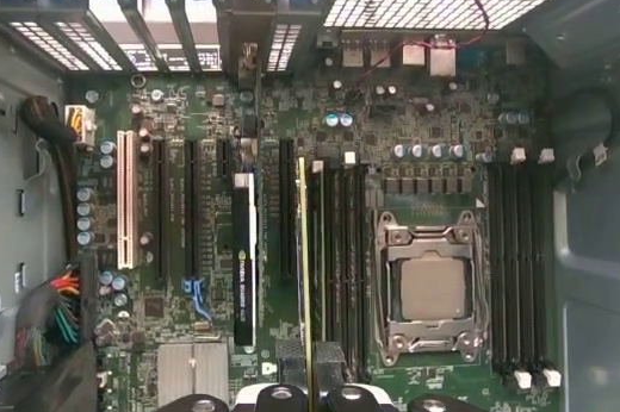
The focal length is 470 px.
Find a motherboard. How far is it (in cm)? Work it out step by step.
Location: (420, 205)
Edge pixels: (88, 254), (547, 240)
Size in pixels = √((547 - 88)² + (254 - 240)²) = 459 px
True size ≈ 30.7 cm
Depth = focal length × true size / size in pixels = 470 × 30.7 / 459 = 31.4 cm
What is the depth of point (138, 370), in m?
0.302
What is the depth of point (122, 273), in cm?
30.2
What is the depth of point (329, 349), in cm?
15.4
